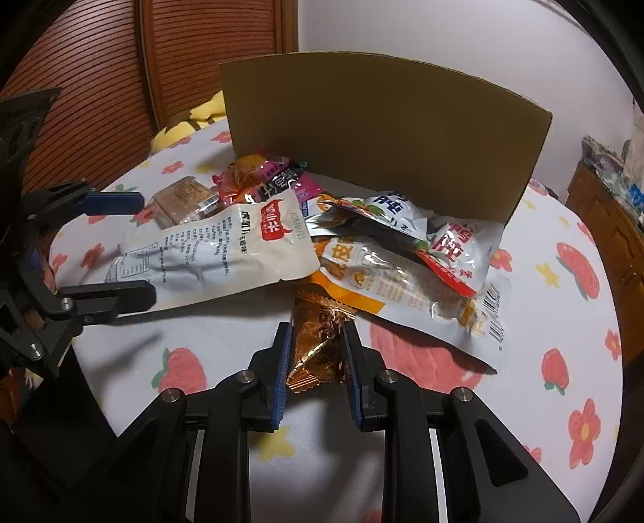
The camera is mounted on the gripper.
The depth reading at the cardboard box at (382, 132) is 6.6 in.
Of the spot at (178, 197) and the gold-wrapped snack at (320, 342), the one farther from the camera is the spot at (178, 197).
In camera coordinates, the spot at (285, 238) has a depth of 5.5 in.
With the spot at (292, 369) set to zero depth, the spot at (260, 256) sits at 1.2 in.
